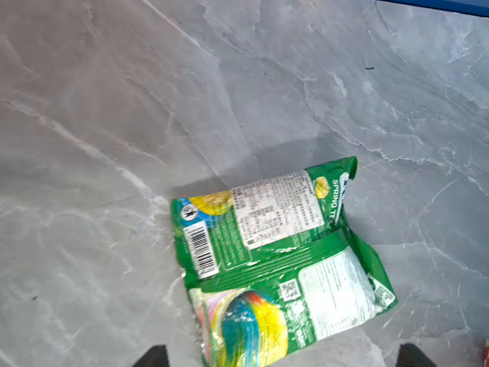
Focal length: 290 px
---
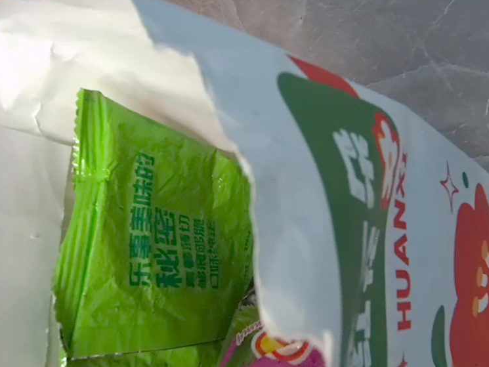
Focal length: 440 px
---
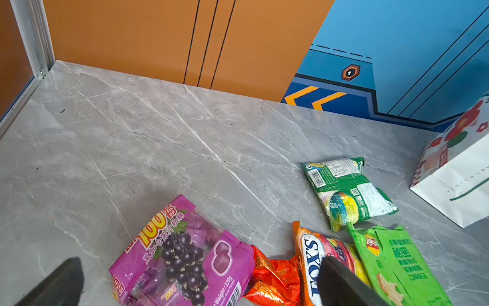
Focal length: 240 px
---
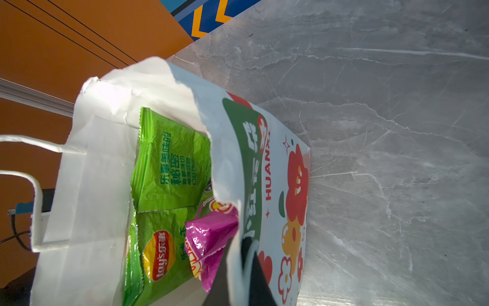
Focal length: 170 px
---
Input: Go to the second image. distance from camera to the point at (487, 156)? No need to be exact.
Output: approx. 28 cm
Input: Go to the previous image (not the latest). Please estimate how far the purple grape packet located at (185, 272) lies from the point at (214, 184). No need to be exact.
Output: approx. 18 cm
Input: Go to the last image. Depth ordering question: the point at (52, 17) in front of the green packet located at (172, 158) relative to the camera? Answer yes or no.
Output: no
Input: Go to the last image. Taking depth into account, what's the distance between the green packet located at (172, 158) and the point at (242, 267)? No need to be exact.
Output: approx. 12 cm
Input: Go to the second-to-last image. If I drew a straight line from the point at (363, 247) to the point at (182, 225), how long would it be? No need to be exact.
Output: approx. 29 cm
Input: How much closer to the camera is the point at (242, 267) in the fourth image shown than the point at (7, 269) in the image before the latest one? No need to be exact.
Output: 20 cm
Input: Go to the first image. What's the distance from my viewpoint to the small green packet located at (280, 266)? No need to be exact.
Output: approx. 20 cm
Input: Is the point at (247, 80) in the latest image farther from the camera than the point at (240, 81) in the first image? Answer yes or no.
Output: yes
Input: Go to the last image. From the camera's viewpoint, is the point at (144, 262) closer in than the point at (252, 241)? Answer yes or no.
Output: no
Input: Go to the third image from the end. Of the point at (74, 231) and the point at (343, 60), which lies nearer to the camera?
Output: the point at (74, 231)
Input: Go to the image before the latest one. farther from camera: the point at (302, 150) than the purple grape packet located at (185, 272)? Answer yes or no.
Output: yes
